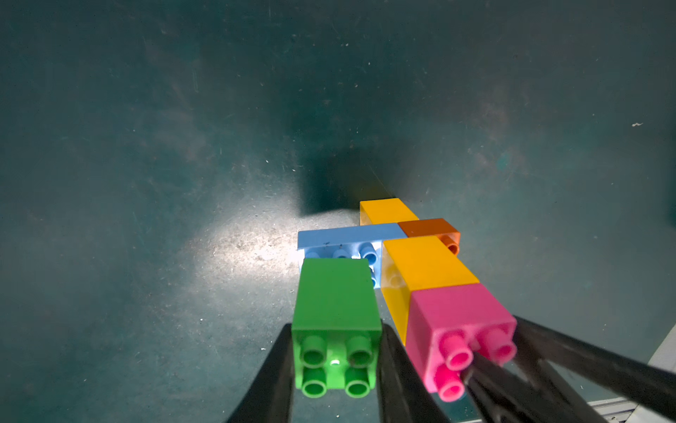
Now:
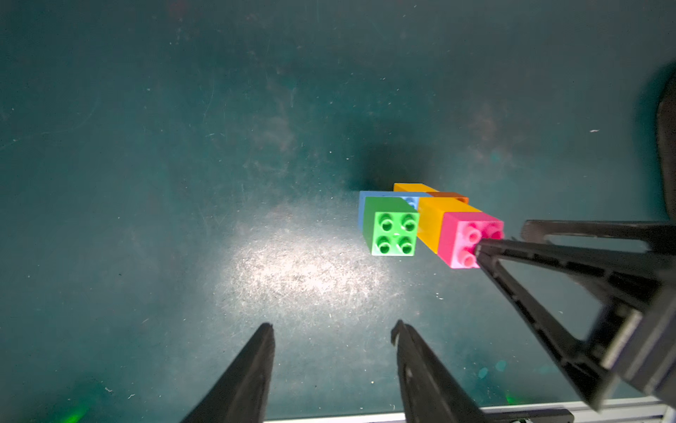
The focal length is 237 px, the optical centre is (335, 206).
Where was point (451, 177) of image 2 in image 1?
[441, 191]
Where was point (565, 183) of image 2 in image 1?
[586, 193]
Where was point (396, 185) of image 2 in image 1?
[362, 206]
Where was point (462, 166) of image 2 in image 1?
[458, 176]
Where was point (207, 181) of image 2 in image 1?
[75, 209]
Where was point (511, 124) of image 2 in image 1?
[530, 116]
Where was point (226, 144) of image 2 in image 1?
[94, 153]
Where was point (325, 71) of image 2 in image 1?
[247, 29]
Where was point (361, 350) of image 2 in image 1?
hidden
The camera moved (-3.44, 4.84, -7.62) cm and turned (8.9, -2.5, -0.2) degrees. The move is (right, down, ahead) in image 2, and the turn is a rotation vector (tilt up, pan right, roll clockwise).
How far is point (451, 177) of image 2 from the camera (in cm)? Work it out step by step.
In image 1: (441, 191)
Lens distortion: small
With the camera's turn undone = (441, 191) rotated by (-8.9, 2.5, 0.2) degrees = (454, 228)
Disparity in y = 228 - 177 = 51 px
Pixels from centre = 228 - 206 = 22 px
Depth = (focal length * move down - pixels from centre * move ahead) / disparity = (237 * 4.84 - 22 * (-7.62)) / 51 = (1147.08 - (-167.64)) / 51 = 1314.72 / 51 = 25.8 cm
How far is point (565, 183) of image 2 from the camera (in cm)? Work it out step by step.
In image 1: (586, 193)
Lens distortion: small
With the camera's turn undone = (586, 193) rotated by (-8.9, 2.5, 0.2) degrees = (610, 231)
Disparity in y = 231 - 183 = 48 px
Pixels from centre = 231 - 206 = 25 px
Depth = (focal length * move down - pixels from centre * move ahead) / disparity = (237 * 4.84 - 25 * (-7.62)) / 48 = (1147.08 - (-190.5)) / 48 = 1337.58 / 48 = 27.9 cm
